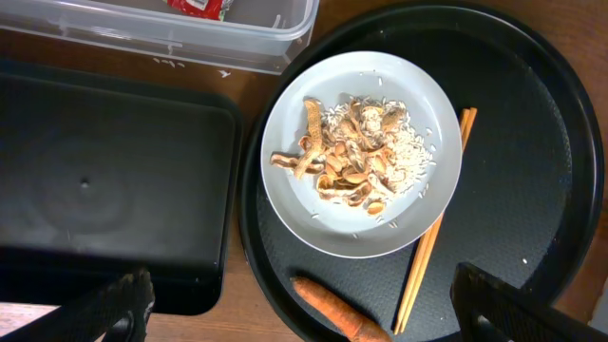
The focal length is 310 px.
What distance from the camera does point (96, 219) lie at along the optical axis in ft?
0.907

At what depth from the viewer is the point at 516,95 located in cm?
30.7

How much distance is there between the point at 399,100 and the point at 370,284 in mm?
184

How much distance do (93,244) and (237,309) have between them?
0.478 ft

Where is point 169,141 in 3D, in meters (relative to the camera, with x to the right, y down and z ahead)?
(-0.121, -0.027, 0.275)

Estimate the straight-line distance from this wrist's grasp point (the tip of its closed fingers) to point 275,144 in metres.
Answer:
0.186

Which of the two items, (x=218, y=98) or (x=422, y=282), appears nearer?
(x=218, y=98)

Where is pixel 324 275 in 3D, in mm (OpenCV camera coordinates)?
(19, 103, 306)

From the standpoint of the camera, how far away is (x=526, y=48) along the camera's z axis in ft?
0.977

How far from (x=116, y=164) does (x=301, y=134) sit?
0.167 meters

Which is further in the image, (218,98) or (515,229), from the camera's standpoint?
(515,229)

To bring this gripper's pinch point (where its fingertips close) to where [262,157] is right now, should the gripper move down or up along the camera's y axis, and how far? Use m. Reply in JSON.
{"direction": "up", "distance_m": 0.046}

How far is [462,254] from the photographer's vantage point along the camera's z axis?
12.69 inches

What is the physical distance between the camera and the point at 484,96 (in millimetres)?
303

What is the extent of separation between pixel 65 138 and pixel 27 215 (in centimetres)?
7.7

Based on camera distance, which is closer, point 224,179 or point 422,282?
point 224,179

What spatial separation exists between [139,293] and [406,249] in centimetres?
27.4

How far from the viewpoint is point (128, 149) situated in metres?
0.272

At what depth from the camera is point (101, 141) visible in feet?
0.881

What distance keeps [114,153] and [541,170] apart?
420 millimetres

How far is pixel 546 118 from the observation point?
315 mm

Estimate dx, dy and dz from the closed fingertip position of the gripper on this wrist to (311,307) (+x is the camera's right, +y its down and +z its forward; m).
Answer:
(0.007, 0.101, 0.211)

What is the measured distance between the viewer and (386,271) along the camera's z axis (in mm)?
314

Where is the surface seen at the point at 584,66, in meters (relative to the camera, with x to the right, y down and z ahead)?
(0.288, -0.109, 0.315)

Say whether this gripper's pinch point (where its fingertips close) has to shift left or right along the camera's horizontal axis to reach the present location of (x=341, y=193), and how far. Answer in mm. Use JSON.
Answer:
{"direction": "right", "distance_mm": 34}
